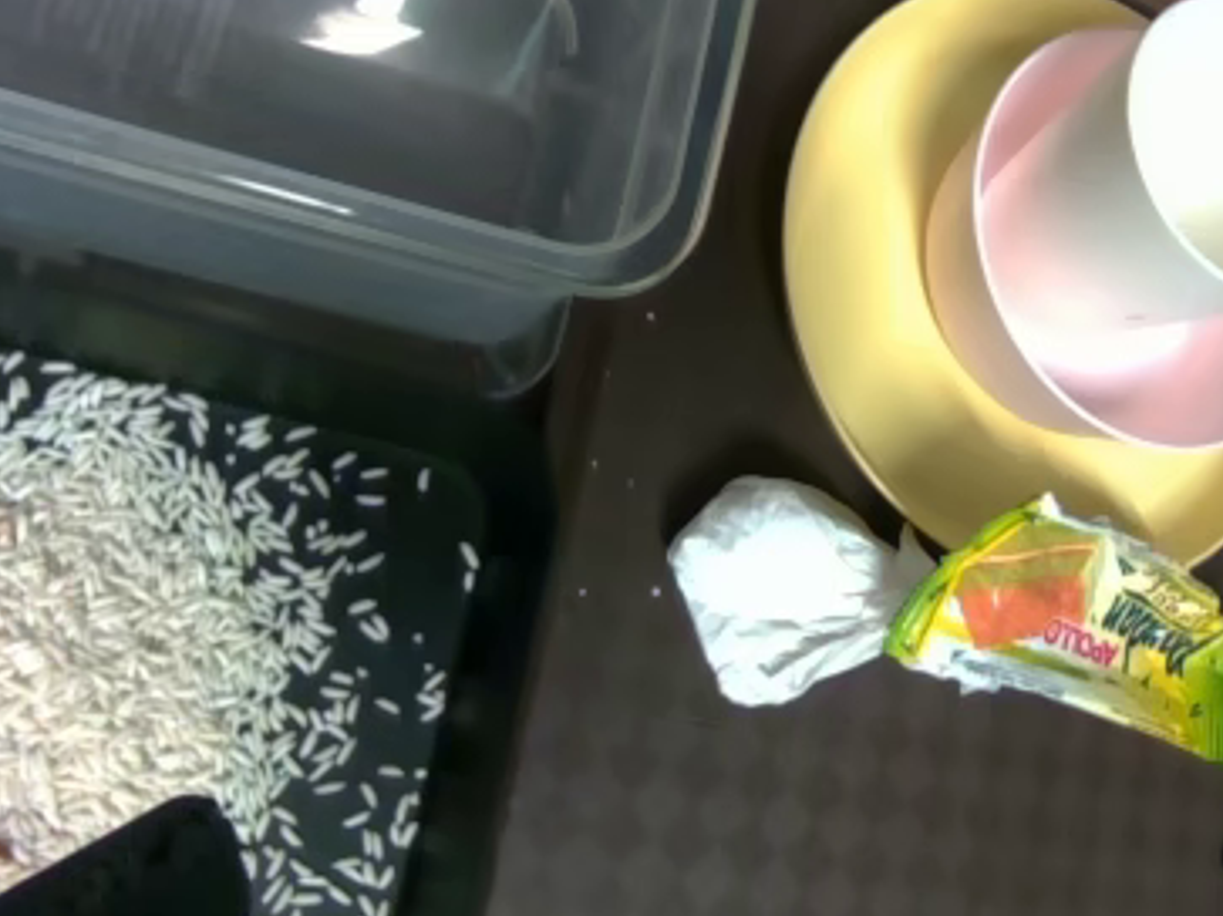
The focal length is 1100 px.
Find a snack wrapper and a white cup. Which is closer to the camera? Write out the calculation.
Snack wrapper: at (1052, 611), depth ~ 28.8 cm
White cup: at (1180, 207), depth ~ 26.1 cm
Comparison: 26.1 < 28.8
Closer: white cup
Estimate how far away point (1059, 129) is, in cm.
27.2
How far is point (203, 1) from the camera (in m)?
0.260
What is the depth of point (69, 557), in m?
0.237
